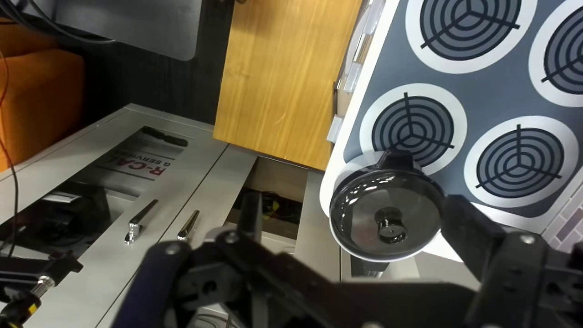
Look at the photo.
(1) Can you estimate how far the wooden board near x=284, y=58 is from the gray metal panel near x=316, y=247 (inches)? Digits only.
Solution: 19
